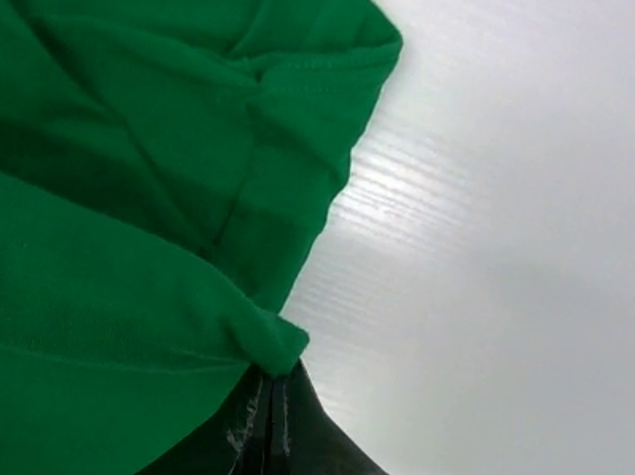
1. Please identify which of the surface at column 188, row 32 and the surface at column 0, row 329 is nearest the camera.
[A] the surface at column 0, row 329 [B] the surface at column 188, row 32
[A] the surface at column 0, row 329
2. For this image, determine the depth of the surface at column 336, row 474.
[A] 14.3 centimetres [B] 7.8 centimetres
[B] 7.8 centimetres
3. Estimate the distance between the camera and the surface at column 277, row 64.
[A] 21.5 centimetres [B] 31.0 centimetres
[A] 21.5 centimetres
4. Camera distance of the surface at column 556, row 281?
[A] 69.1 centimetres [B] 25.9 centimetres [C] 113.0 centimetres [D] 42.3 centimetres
[B] 25.9 centimetres
